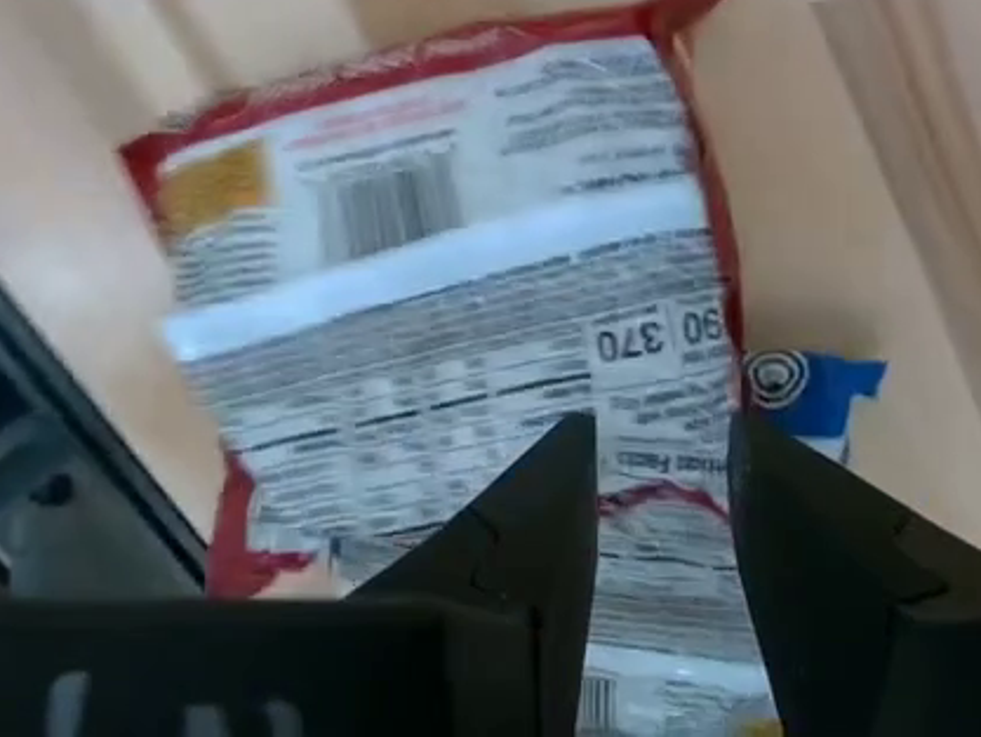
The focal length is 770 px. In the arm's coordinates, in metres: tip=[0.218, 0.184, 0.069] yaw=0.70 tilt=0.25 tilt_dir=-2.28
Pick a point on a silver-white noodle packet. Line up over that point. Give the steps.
Silver-white noodle packet: at (445, 293)
Spot straight below the gripper: (677, 420)
Error right in the image ≈ -0.037 m
Error up in the image ≈ 0.017 m
Image right, in the arm's axes = (cos(yaw), sin(yaw)) = (cos(0.70), sin(0.70)) = (0.765, 0.644)
Image up, in the arm's axes = (-sin(yaw), cos(yaw)) = (-0.644, 0.765)
Move = error right × image right + error up × image up = -0.037 × (0.765, 0.644) + 0.017 × (-0.644, 0.765) = (-0.039, -0.011) m
Goal = tip + move = (0.218, 0.184) + (-0.039, -0.011) = (0.179, 0.173) m
Distance to move = √((-0.039)² + (-0.011)²) = 0.041 m
Lined up before the move (within 0.02 m)? 0.041 ≥ 0.02, so no
